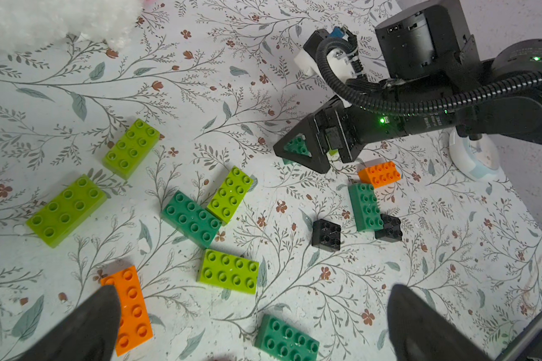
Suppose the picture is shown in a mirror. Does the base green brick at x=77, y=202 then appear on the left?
no
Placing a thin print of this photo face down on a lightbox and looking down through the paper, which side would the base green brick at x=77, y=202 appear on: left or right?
right
